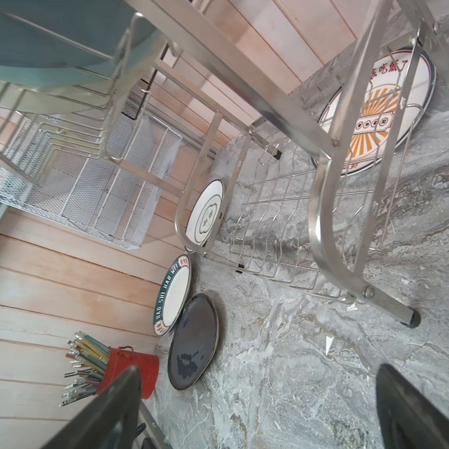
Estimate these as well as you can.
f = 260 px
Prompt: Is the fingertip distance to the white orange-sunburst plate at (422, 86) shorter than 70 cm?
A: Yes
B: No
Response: A

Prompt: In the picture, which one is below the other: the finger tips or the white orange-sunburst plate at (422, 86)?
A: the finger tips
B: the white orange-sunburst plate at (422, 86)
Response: A

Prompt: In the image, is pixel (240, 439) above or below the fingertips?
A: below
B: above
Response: A

